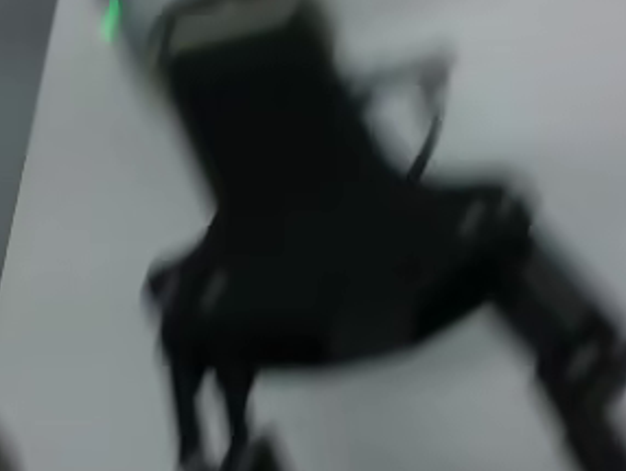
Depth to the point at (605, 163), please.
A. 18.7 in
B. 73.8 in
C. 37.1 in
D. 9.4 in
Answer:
A
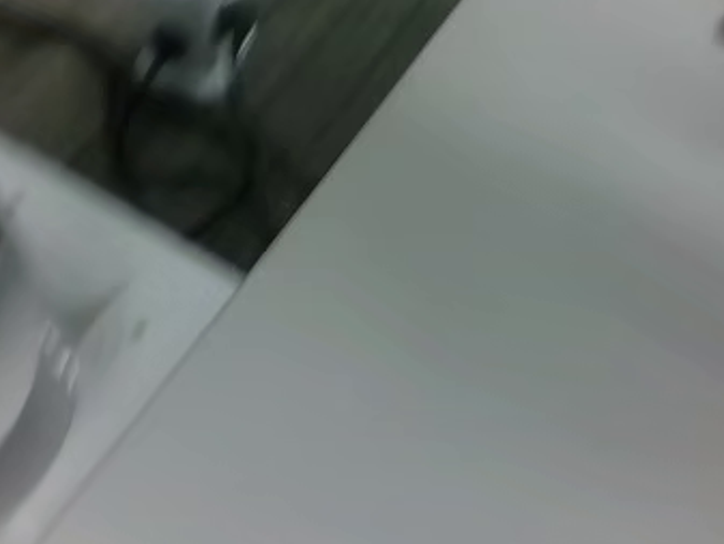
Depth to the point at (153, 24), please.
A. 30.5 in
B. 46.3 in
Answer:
B
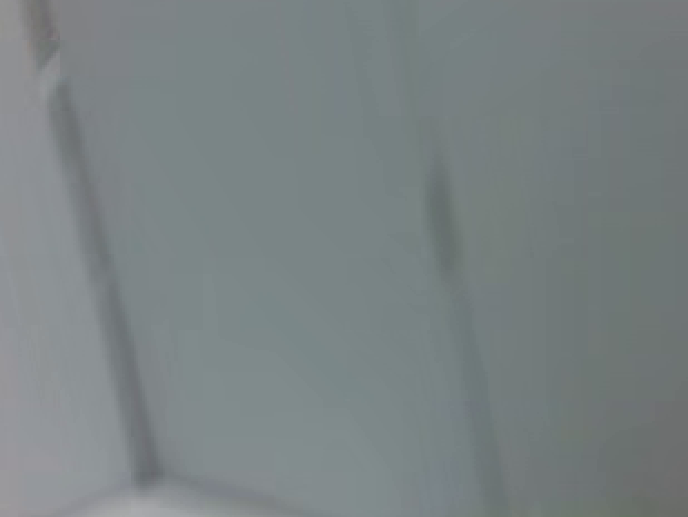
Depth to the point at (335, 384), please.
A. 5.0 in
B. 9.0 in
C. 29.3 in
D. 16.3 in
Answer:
C
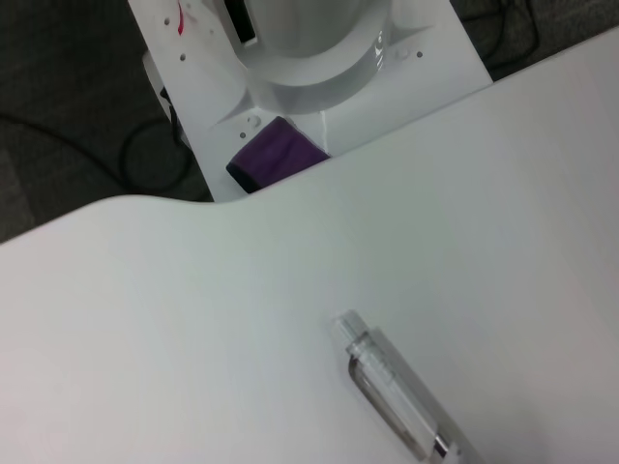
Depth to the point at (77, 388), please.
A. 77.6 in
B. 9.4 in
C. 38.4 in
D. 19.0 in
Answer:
B
